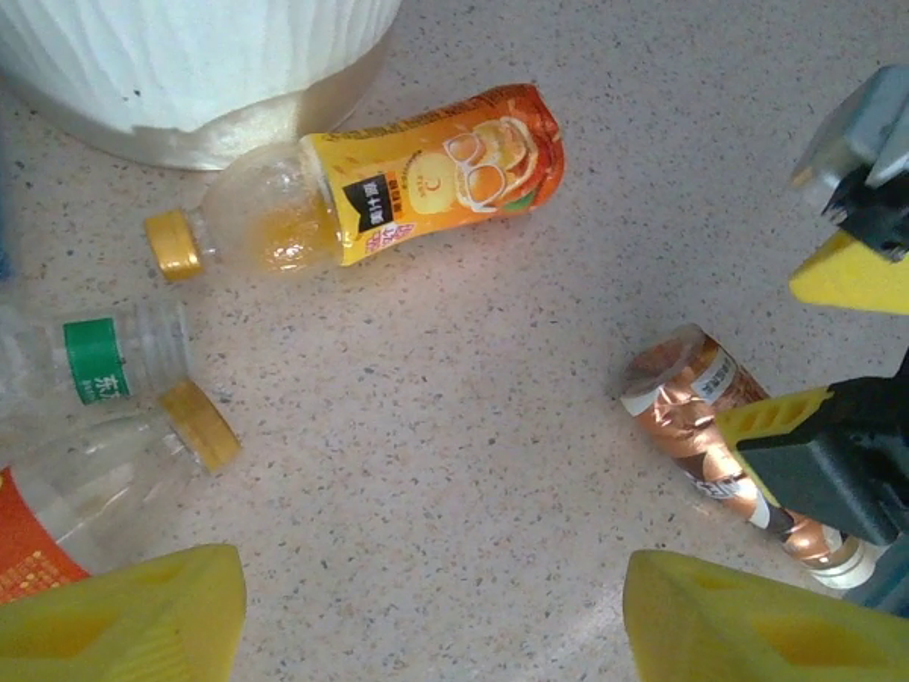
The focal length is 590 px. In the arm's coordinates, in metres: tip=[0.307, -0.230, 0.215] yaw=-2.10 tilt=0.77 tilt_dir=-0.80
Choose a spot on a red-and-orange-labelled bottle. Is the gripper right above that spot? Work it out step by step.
Red-and-orange-labelled bottle: pixel (15, 531)
Going straight down, the gripper lands at: (329, 539)
Error right in the image: about -0.115 m
Error up in the image: about 0.004 m
Image right, in the arm's axes = (cos(yaw), sin(yaw)) = (cos(-2.10), sin(-2.10)) = (-0.505, -0.863)
Image up, in the arm's axes = (-sin(yaw), cos(yaw)) = (0.863, -0.505)
Move = error right * image right + error up * image up = -0.115 * (-0.505, -0.863) + 0.004 * (0.863, -0.505) = (0.062, 0.097) m
New position = tip + move = (0.307, -0.230) + (0.062, 0.097) = (0.369, -0.133) m
Length of the move = sqrt(0.062^2 + 0.097^2) = 0.115 m
Lined up (within 0.02 m)? 0.115 >= 0.02, so no
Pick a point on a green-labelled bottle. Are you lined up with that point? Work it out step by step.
Green-labelled bottle: pixel (93, 356)
Going straight down, the gripper lands at: (329, 539)
Error right in the image: about -0.103 m
Error up in the image: about 0.072 m
Image right, in the arm's axes = (cos(yaw), sin(yaw)) = (cos(-2.10), sin(-2.10)) = (-0.505, -0.863)
Image up, in the arm's axes = (-sin(yaw), cos(yaw)) = (0.863, -0.505)
Move = error right * image right + error up * image up = -0.103 * (-0.505, -0.863) + 0.072 * (0.863, -0.505) = (0.114, 0.053) m
New position = tip + move = (0.307, -0.230) + (0.114, 0.053) = (0.421, -0.177) m
Length of the move = sqrt(0.114^2 + 0.053^2) = 0.126 m
Lined up (within 0.02 m)? 0.126 >= 0.02, so no
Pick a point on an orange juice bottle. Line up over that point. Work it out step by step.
Orange juice bottle: pixel (424, 173)
Going straight down, the gripper lands at: (329, 539)
Error right in the image: about 0.030 m
Error up in the image: about 0.164 m
Image right, in the arm's axes = (cos(yaw), sin(yaw)) = (cos(-2.10), sin(-2.10)) = (-0.505, -0.863)
Image up, in the arm's axes = (-sin(yaw), cos(yaw)) = (0.863, -0.505)
Move = error right * image right + error up * image up = 0.030 * (-0.505, -0.863) + 0.164 * (0.863, -0.505) = (0.126, -0.109) m
New position = tip + move = (0.307, -0.230) + (0.126, -0.109) = (0.433, -0.339) m
Length of the move = sqrt(0.126^2 + (-0.109)^2) = 0.167 m
Lined up to begin with (within 0.02 m)? 0.167 >= 0.02, so no
